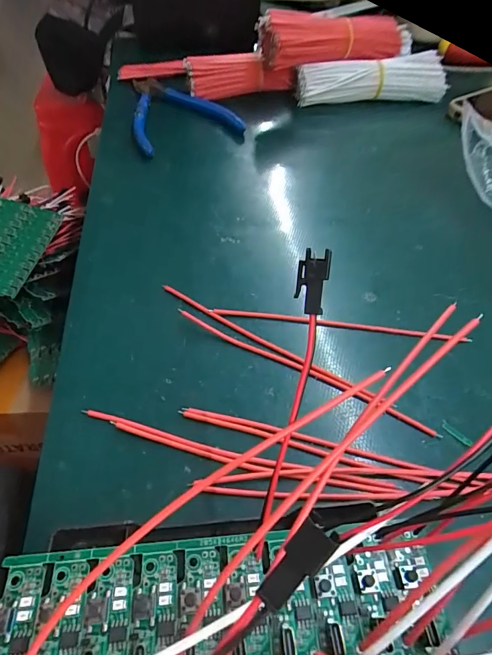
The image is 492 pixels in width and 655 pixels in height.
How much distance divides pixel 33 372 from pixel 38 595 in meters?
0.468

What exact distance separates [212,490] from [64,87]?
1319 millimetres

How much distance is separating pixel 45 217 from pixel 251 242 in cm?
38.5

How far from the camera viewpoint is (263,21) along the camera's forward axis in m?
0.342

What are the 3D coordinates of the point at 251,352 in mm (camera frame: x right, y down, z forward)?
(3, 14, 215)

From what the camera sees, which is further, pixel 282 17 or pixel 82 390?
pixel 282 17

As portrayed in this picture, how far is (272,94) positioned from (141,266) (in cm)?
27.6

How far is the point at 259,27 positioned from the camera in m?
0.358

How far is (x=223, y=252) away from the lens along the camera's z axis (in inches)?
10.49

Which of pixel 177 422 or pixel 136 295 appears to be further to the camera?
pixel 136 295

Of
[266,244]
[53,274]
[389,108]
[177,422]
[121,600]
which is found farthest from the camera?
[53,274]

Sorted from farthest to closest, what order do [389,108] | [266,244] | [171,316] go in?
[389,108] → [266,244] → [171,316]

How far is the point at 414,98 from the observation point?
41.1 centimetres

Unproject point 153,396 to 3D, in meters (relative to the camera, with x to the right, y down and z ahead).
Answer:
(-0.046, 0.034, 0.198)

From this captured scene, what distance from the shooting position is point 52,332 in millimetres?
545

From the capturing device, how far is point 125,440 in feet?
0.600

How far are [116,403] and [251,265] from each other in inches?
4.69

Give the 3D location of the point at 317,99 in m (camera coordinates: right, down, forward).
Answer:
(0.070, -0.223, 0.389)

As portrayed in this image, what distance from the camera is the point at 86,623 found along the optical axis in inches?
4.74

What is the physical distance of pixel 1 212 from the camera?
52.8 cm

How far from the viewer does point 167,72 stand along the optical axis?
0.423 m

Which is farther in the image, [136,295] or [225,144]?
[225,144]

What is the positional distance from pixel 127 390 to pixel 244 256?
0.116 metres
